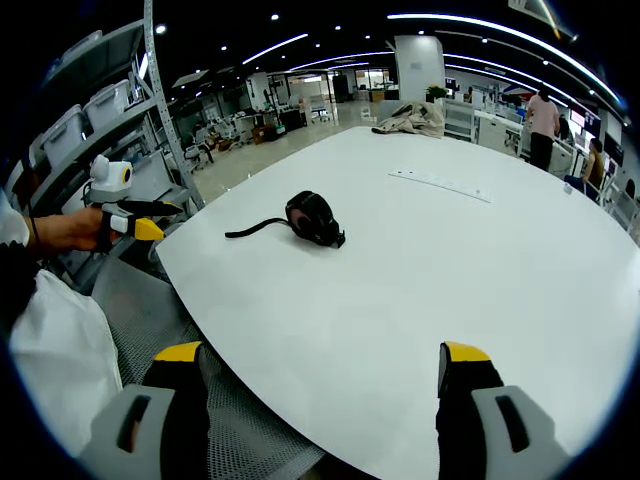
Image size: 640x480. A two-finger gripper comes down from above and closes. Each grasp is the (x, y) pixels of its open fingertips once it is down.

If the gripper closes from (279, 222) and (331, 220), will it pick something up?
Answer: No

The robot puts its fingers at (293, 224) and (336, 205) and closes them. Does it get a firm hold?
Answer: Yes

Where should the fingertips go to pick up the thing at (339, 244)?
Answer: [[283, 215], [333, 210]]

